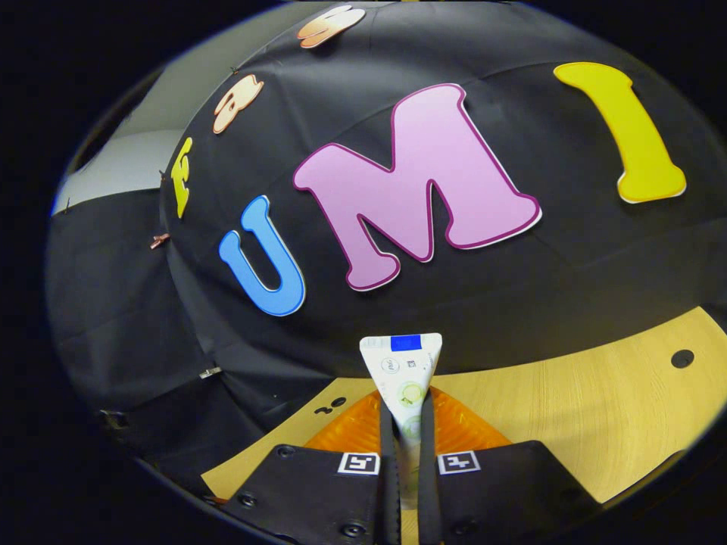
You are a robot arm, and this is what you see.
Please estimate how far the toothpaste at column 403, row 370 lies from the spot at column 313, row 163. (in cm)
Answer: about 44.5 centimetres
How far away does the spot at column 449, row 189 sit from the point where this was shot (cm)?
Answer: about 32.4 centimetres
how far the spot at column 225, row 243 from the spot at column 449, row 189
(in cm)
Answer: about 64.1 centimetres
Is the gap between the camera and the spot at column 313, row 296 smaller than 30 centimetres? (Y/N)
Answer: N
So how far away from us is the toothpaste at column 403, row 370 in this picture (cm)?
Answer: about 10.9 centimetres
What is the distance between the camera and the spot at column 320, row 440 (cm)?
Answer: about 7.7 centimetres
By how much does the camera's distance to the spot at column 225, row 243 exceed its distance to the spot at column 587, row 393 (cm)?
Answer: about 43.7 centimetres
